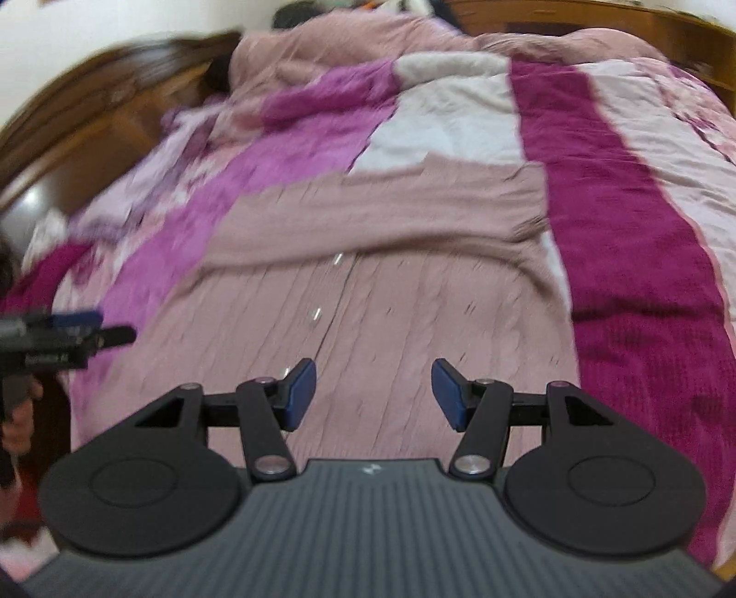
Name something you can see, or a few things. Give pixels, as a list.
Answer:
- dusty-pink cable-knit cardigan (391, 304)

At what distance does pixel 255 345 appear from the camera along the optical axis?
30.7cm

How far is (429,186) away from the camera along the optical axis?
1.346 feet

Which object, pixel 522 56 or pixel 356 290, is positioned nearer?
pixel 356 290

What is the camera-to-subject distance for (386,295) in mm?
308

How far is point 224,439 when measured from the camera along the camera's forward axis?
0.786 ft

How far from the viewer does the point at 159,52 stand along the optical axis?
1.191 m

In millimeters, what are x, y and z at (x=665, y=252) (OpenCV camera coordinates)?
(286, -31, 243)

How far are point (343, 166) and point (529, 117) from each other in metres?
0.366

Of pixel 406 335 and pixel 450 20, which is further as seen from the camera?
pixel 450 20

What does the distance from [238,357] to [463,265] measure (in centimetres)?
22.7

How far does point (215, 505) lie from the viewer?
0.139 ft

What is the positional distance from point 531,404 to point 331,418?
0.181 m

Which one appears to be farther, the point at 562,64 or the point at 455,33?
the point at 455,33

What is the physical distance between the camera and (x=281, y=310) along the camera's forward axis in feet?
1.086

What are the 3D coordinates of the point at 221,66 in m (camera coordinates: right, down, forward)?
(-0.788, -1.128, 1.383)

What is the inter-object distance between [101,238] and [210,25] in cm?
176.8

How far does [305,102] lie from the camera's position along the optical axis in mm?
780
